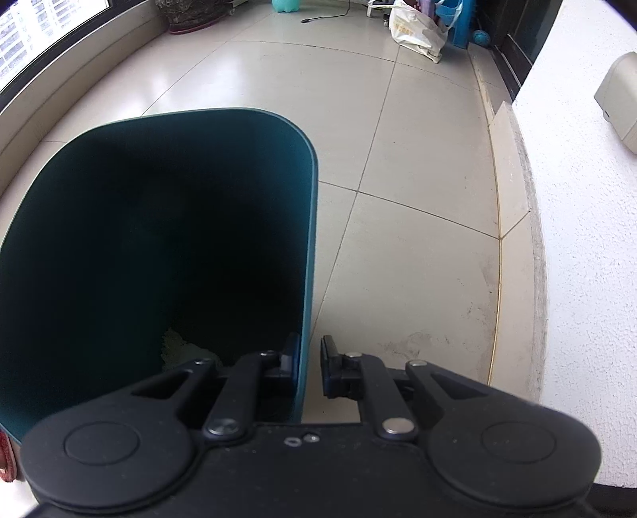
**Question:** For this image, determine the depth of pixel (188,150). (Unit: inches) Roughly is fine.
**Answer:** ~7 in

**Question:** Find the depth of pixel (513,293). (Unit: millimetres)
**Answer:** ~372 mm

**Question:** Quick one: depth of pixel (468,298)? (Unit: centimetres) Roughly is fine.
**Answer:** ~41 cm

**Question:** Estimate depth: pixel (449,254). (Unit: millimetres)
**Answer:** ~442 mm

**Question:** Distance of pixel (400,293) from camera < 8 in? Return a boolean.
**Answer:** False

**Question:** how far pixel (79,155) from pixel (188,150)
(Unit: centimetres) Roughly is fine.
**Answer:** ~8 cm

